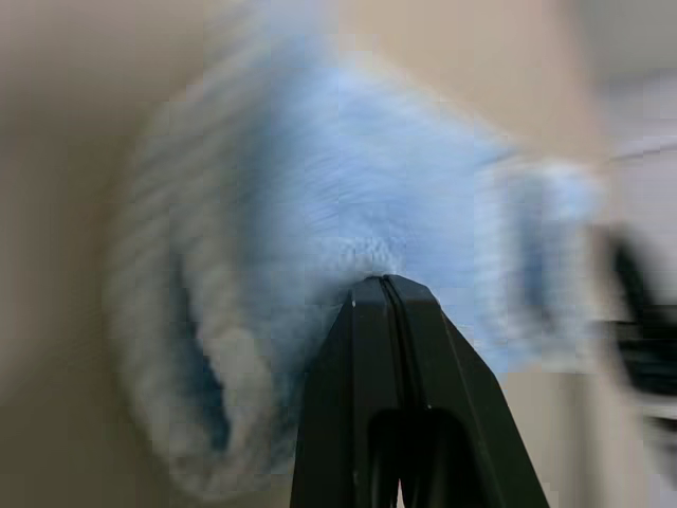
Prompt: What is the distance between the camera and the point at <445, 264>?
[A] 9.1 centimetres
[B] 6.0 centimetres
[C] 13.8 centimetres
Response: C

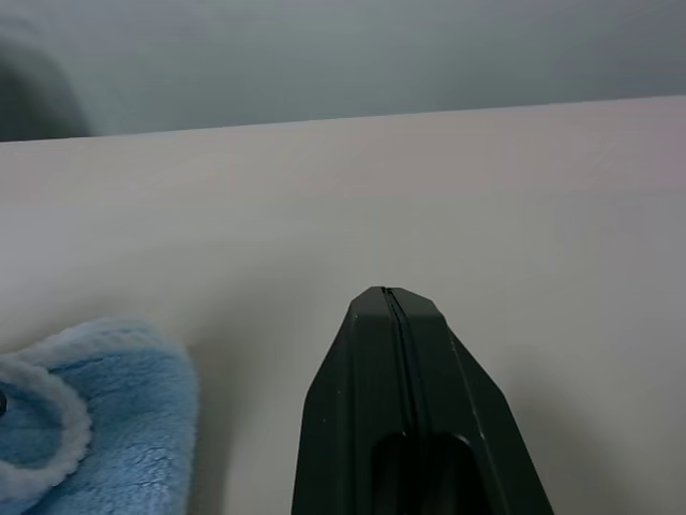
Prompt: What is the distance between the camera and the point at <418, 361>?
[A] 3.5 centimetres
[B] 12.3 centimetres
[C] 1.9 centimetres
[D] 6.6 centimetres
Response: D

